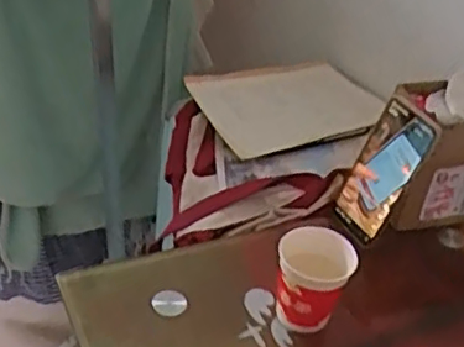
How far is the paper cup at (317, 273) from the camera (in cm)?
71.8
